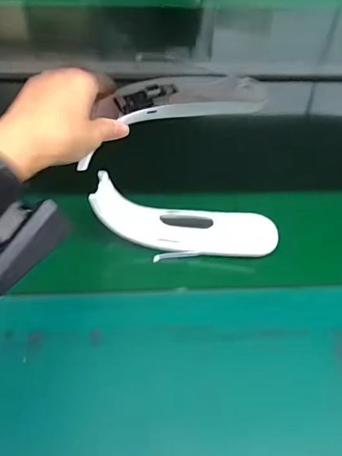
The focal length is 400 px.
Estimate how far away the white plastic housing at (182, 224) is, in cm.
42.6
